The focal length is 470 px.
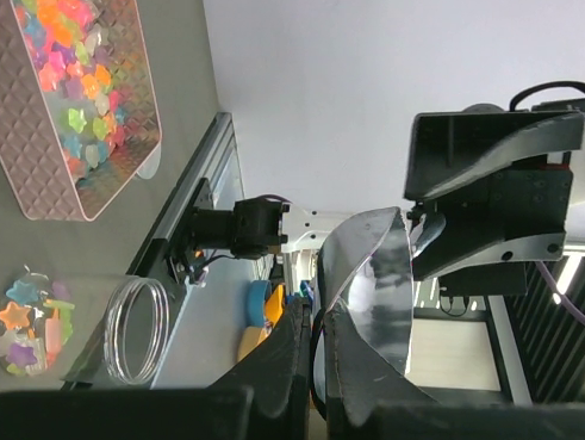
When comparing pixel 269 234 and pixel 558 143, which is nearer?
pixel 558 143

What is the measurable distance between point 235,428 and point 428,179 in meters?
0.24

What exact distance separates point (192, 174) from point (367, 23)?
1.285 ft

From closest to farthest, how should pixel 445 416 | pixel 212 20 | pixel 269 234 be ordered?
pixel 445 416, pixel 269 234, pixel 212 20

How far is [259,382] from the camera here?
0.262 feet

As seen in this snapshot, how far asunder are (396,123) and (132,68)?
567mm

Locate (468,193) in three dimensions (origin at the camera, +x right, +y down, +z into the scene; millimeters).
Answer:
(122, -18, 317)

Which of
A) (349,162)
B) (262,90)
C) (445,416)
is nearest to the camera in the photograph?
(445,416)

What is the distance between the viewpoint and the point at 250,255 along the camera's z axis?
2.278 ft

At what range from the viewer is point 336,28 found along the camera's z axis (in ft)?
2.67

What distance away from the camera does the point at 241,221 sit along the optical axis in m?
0.69

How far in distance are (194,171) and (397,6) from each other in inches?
16.94

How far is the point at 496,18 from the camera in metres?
0.77

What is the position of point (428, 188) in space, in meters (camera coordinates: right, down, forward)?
(0.073, -0.016, 0.248)

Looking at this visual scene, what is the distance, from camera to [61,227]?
419 millimetres

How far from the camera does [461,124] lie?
11.42 inches

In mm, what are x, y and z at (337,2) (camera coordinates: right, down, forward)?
(76, -360, 790)

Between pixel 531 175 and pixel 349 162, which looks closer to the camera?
pixel 531 175

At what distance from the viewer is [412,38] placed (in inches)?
31.84

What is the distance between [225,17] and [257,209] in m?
0.36

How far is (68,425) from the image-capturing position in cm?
3.2

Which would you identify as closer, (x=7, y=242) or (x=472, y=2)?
(x=7, y=242)

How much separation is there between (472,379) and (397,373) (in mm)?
4220
